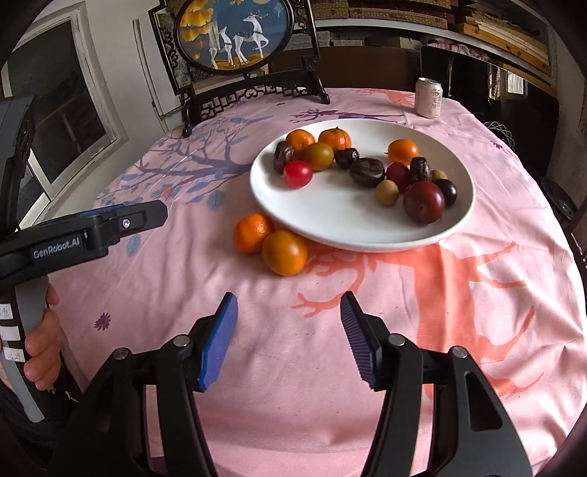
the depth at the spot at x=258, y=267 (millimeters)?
The spot at x=258, y=267 sits about 198 mm away.

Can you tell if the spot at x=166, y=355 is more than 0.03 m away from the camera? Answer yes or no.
Yes.

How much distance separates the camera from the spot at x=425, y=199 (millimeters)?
Around 172 mm.

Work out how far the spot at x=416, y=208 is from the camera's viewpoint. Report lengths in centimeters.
18.1 cm or so.

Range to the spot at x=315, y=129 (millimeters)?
309 mm, roughly.

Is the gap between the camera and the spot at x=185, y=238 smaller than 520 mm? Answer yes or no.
Yes.

